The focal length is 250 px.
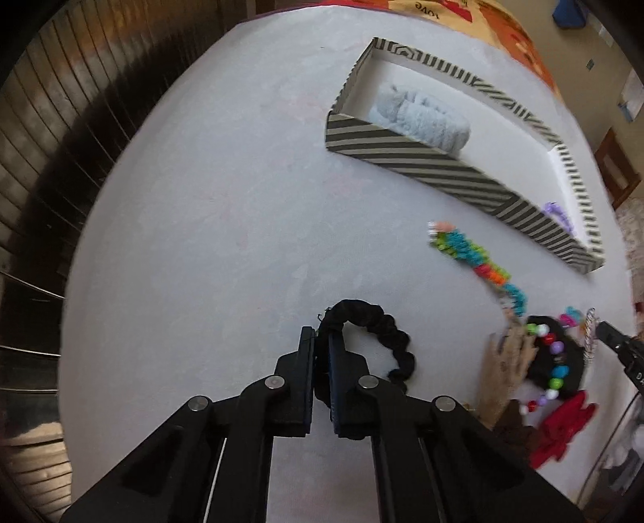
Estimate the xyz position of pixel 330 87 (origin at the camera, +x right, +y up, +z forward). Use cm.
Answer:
(0.9, 18.5, 20.2)

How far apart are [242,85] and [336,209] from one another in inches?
7.18

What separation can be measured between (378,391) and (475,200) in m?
0.165

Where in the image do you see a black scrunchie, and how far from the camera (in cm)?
(378, 330), 12.8 cm

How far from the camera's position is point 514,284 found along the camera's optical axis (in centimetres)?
15.2

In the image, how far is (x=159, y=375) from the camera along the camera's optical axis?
0.113 metres

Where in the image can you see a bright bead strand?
(475, 258)

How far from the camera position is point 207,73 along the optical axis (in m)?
0.200

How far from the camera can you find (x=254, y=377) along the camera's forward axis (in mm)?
120

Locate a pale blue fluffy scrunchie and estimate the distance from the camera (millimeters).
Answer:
(423, 117), 141 millimeters

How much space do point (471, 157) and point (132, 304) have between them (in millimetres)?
303

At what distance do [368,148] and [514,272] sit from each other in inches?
5.92

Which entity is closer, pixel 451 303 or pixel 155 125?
pixel 451 303

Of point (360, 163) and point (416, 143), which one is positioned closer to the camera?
point (416, 143)

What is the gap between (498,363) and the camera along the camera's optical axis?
11.0 centimetres

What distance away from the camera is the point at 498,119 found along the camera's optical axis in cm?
23.1

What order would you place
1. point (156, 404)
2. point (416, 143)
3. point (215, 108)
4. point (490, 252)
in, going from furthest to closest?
point (215, 108) → point (490, 252) → point (416, 143) → point (156, 404)

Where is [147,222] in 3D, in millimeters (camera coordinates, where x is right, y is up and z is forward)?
(-122, 33, 140)

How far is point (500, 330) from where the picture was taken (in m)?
0.140

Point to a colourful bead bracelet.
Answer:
(561, 371)

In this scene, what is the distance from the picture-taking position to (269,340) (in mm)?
127
